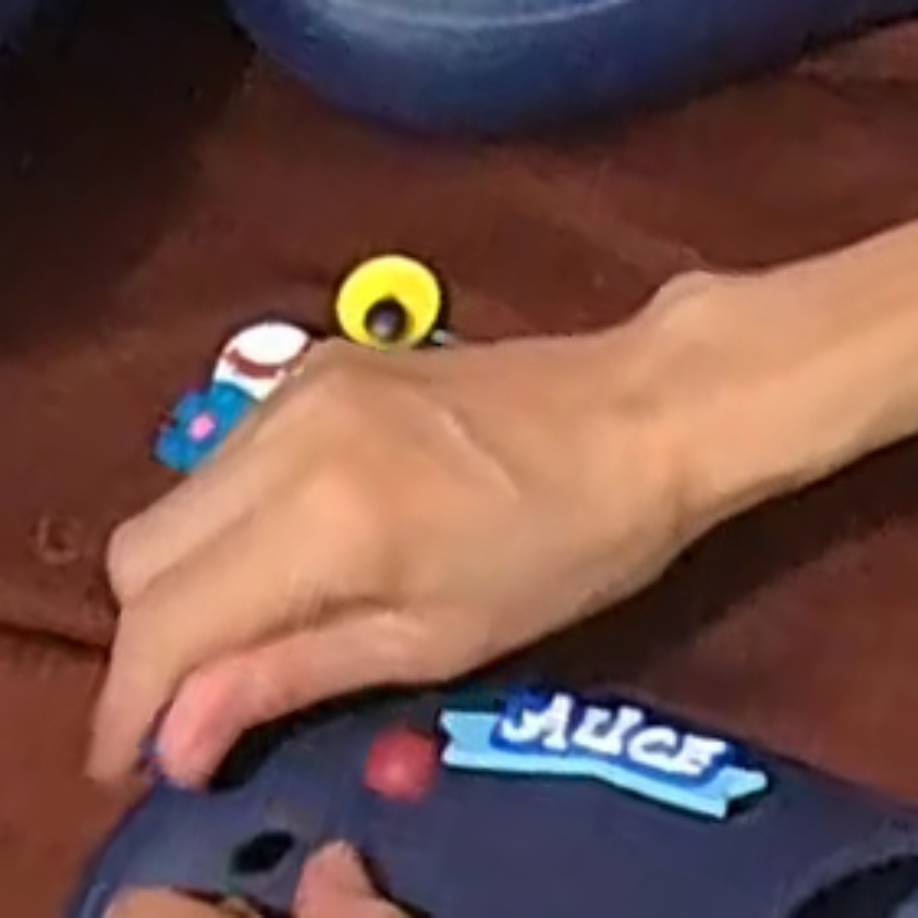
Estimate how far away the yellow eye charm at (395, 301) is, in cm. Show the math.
Opposite edges: (330, 302), (446, 302)
Physical size ~ 2.8 cm
Size in pixels = 446 - 330 = 116 px
Focal length ~ 1940 px
Distance from the camera = focal length * physical size / size in pixels = 1940 * 2.8 / 116 = 46.8 cm
